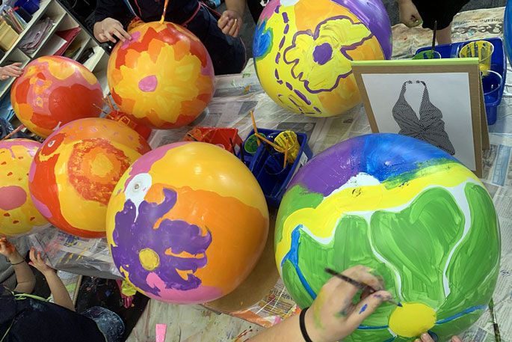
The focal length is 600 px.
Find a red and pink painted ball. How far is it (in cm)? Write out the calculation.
Pixel: (82, 173)
Edges: (51, 221), (115, 122)
Apparent span = √((115 − 51)² + (221 − 122)²) = 118 px
Actual span ≈ 32.1 cm
Distance = focal length × actual span ÷ apparent span = 600 × 32.1 ÷ 118 = 163.2 cm
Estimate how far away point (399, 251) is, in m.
1.131
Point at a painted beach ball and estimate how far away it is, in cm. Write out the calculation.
Pixel: (186, 224)
Edges: (135, 286), (238, 161)
Apparent span = √((238 − 135)² + (286 − 161)²) = 162 px
Actual span ≈ 37.0 cm
Distance = focal length × actual span ÷ apparent span = 600 × 37.0 ÷ 162 = 137.0 cm
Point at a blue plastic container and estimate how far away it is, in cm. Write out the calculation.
Pixel: (494, 66)
Edges: (458, 43), (502, 96)
Apparent span = √((502 − 458)² + (96 − 43)²) = 69 px
Actual span ≈ 18.3 cm
Distance = focal length × actual span ÷ apparent span = 600 × 18.3 ÷ 69 = 159.1 cm
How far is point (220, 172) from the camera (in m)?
1.399
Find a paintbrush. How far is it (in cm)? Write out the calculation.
Pixel: (358, 284)
Edges: (325, 269), (402, 305)
Apparent span = √((402 − 325)² + (305 − 269)²) = 85 px
Actual span ≈ 15.7 cm
Distance = focal length × actual span ÷ apparent span = 600 × 15.7 ÷ 85 = 110.8 cm
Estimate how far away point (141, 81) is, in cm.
175.3
